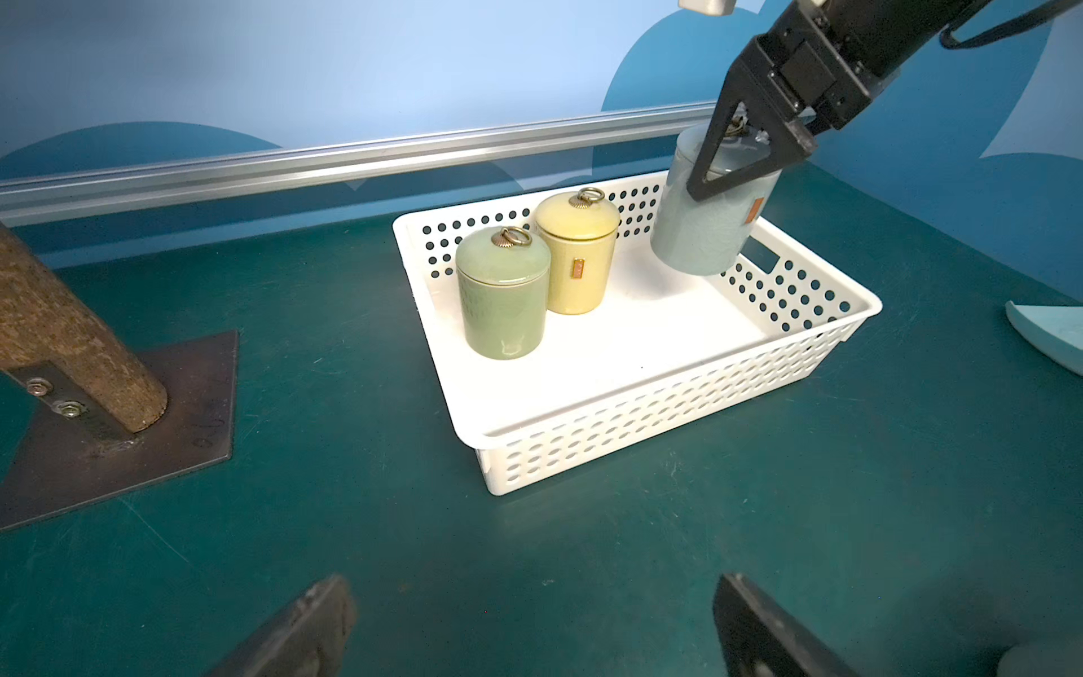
Q: Sliding the pale blue tea canister @ x=703, y=228 away from the green canister @ x=504, y=294? Push it right or left, as the camera sees it?
A: right
Q: To get the pale blue tea canister @ x=703, y=228 sliding away from the green canister @ x=504, y=294, which side of it do I hit, left or right, camera view?
A: left
